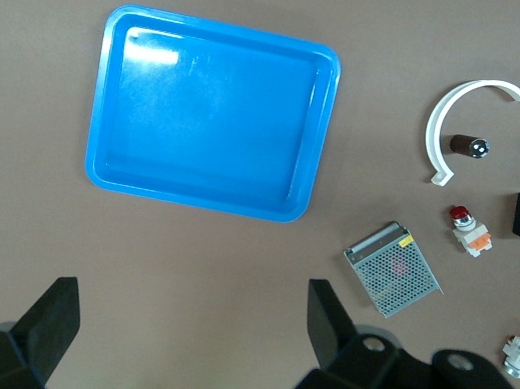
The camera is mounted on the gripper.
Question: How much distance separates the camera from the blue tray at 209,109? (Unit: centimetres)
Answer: 57.7 cm or so.

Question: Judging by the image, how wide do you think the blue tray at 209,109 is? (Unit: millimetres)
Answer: 335 mm or so.

